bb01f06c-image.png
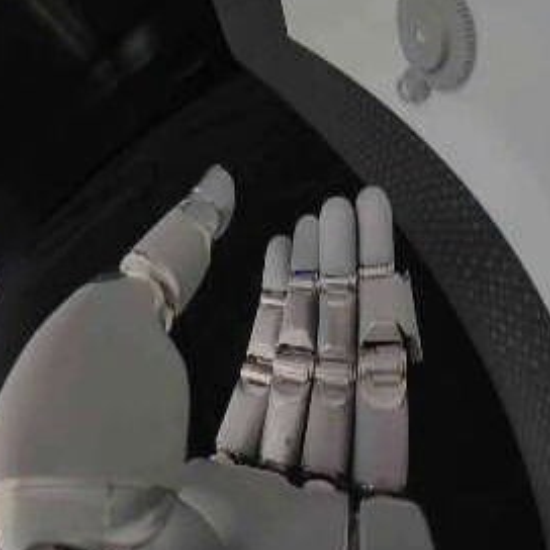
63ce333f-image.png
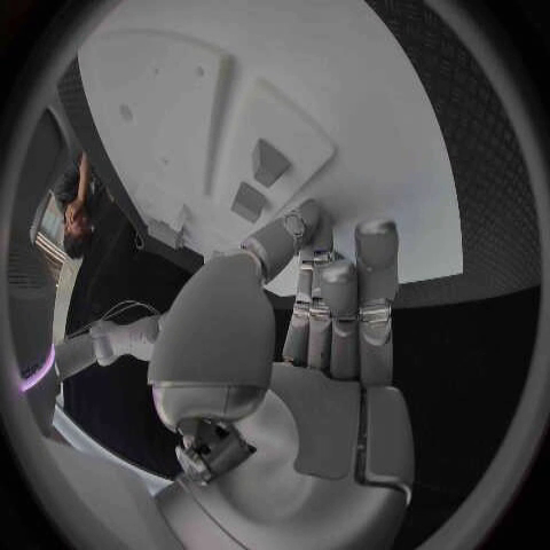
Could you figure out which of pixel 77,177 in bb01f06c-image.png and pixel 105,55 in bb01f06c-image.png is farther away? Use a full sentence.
Of pixel 77,177 in bb01f06c-image.png and pixel 105,55 in bb01f06c-image.png, the more remote from the camera is pixel 77,177 in bb01f06c-image.png.

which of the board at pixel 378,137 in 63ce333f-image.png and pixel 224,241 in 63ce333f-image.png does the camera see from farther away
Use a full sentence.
Between the board at pixel 378,137 in 63ce333f-image.png and pixel 224,241 in 63ce333f-image.png, the more distant from the lens is pixel 224,241 in 63ce333f-image.png.

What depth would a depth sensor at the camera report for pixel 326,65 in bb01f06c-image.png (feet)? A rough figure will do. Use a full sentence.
Relative to the camera, pixel 326,65 in bb01f06c-image.png sits at a depth of 1 ft.

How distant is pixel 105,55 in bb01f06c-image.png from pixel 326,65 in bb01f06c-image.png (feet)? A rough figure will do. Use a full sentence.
From pixel 326,65 in bb01f06c-image.png to pixel 105,55 in bb01f06c-image.png it is 4 ft.

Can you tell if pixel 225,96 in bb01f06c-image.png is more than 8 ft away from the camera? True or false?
false

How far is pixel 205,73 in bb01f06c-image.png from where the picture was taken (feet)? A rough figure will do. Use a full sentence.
The camera depth at pixel 205,73 in bb01f06c-image.png is 4 ft.

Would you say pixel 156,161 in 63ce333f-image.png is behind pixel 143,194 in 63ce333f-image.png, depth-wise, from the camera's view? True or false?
false

